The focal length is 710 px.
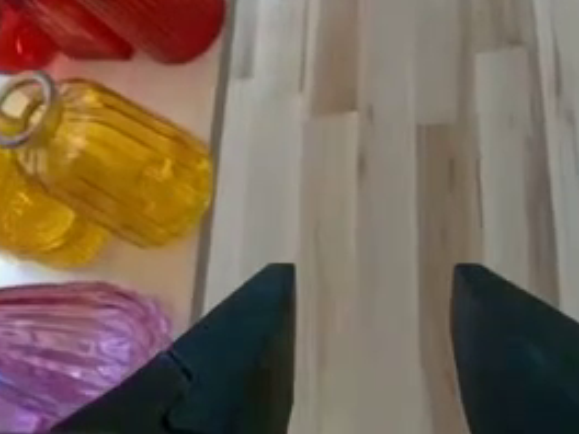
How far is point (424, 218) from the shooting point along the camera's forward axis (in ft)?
1.57

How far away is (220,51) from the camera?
405mm

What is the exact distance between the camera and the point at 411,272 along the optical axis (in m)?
0.47

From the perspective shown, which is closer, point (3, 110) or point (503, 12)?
point (3, 110)

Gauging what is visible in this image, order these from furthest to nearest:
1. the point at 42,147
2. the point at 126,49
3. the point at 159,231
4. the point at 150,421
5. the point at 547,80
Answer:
the point at 547,80 → the point at 126,49 → the point at 159,231 → the point at 42,147 → the point at 150,421

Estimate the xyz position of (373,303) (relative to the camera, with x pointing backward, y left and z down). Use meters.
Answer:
(-0.478, -0.057, 0.057)

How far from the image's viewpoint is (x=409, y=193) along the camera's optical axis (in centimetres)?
48.9

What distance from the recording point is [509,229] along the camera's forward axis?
451 millimetres

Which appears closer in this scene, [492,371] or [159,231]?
[492,371]

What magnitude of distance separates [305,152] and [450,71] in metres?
0.12

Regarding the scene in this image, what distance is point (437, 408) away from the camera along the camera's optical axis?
17.35 inches

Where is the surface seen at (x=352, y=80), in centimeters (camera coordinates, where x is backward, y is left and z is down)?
(-53.5, -4.8, -10.5)

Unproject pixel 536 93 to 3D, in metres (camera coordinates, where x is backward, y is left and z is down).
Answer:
(-0.469, -0.167, -0.084)

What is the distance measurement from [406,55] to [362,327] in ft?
0.66

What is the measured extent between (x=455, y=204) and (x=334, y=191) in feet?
0.29

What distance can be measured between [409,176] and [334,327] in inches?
4.56

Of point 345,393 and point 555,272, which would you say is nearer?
point 555,272

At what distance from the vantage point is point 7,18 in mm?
427

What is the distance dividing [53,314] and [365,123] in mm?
282

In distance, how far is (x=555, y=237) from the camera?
0.44 m

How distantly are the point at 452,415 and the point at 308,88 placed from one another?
263 millimetres

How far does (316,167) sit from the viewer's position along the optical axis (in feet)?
1.73

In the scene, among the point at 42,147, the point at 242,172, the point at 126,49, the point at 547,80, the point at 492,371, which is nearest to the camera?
the point at 492,371
